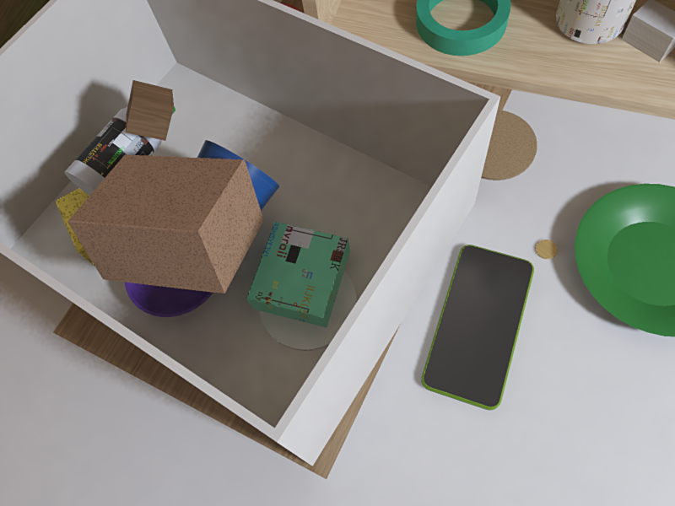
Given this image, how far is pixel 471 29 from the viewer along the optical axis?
0.658 meters

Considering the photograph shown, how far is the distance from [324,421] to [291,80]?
1.100 feet

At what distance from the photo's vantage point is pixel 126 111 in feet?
1.889

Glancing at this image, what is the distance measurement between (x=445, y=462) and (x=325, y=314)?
0.164 meters

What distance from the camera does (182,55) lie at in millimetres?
700

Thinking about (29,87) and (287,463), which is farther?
(29,87)

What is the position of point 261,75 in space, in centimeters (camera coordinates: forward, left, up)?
(63.4, 8.0, 18.7)

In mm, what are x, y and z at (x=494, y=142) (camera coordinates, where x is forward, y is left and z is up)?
(638, -166, 116)

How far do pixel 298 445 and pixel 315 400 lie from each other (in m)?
0.047

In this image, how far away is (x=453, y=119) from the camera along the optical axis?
508 millimetres

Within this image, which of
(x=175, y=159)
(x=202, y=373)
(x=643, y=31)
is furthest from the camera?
(x=643, y=31)

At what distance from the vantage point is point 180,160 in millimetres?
518

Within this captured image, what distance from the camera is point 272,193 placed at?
56.2 centimetres

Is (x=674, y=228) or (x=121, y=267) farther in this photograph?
(x=674, y=228)

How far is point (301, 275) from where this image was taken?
0.559 meters

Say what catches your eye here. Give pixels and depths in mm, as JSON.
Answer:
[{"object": "box", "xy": [299, 274], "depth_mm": 560}, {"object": "phone", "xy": [478, 327], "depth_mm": 555}, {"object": "cube", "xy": [149, 110], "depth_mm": 546}, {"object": "coin", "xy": [546, 249], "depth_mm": 586}]

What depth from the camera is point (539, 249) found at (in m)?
0.587

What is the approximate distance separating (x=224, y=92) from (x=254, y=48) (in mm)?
116
